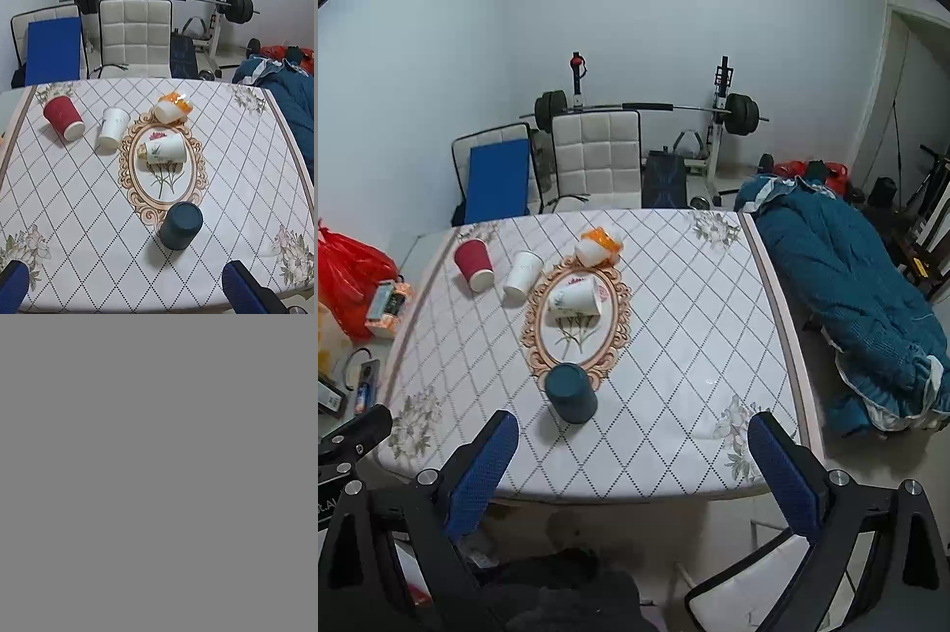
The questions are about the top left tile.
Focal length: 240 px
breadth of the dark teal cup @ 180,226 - 6.4cm.
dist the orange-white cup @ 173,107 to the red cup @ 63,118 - 28.2cm.
